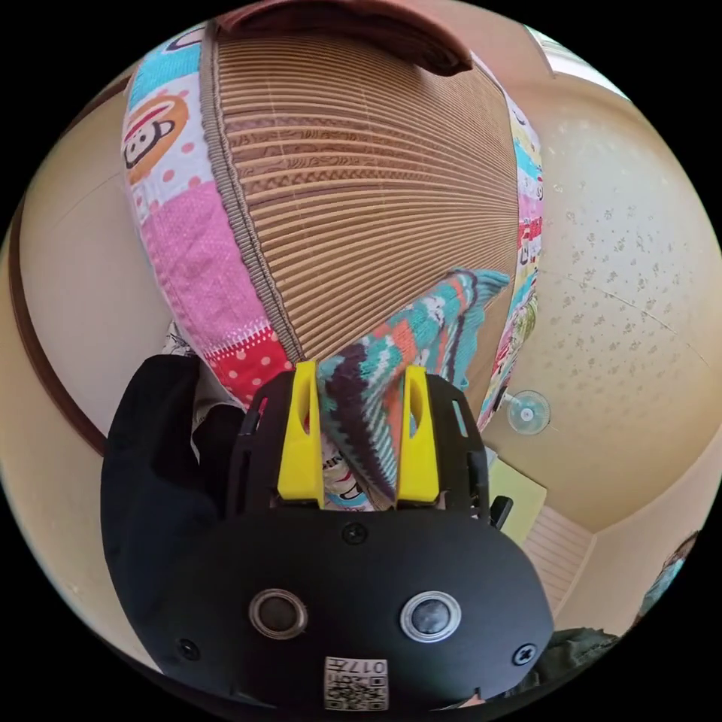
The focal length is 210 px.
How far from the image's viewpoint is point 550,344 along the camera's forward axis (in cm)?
96.8

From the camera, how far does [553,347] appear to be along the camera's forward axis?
96.0 cm
